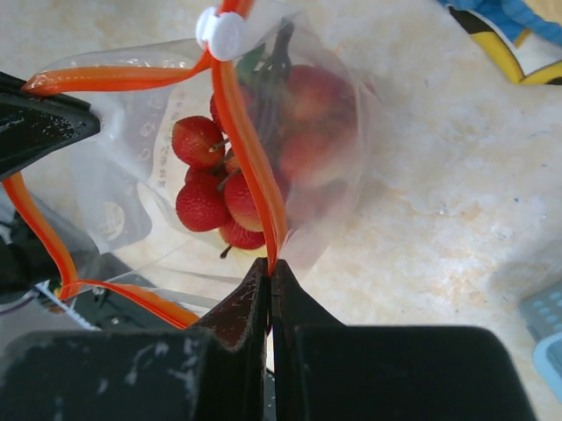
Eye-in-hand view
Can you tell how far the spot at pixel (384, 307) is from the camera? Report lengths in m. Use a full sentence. From the lens, the spot at pixel (384, 307) is about 0.360 m away.
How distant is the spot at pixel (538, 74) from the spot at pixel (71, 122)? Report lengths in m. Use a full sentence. The distance of the spot at pixel (71, 122) from the spot at pixel (538, 74) is about 0.335 m.
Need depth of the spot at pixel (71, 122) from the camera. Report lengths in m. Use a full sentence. Along the camera's viewing axis, the spot at pixel (71, 122) is 0.180 m out.
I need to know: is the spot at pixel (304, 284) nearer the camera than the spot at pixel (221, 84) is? No.
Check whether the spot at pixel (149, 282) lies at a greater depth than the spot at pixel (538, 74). Yes.
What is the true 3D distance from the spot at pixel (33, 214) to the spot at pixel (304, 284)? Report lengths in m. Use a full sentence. The Euclidean distance from the spot at pixel (33, 214) to the spot at pixel (304, 284) measures 0.266 m.
